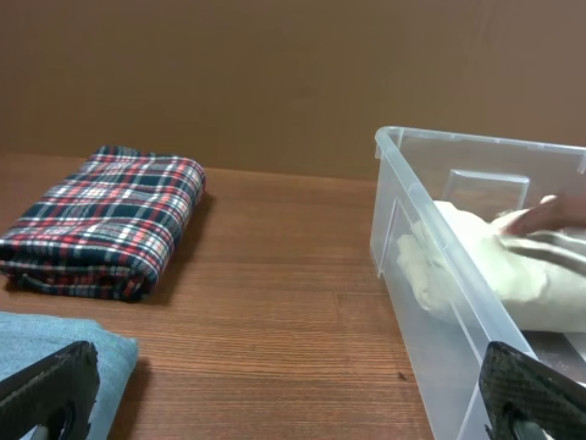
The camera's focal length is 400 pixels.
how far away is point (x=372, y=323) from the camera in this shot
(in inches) Roughly 13.9 in
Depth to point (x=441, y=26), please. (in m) Roughly 0.521 m
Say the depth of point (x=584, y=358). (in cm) Roughly 33.8 cm
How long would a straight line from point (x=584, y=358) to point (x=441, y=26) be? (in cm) Roughly 42.2 cm
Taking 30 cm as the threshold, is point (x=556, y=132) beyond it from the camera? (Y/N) Y
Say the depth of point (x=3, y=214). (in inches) Roughly 17.8 in
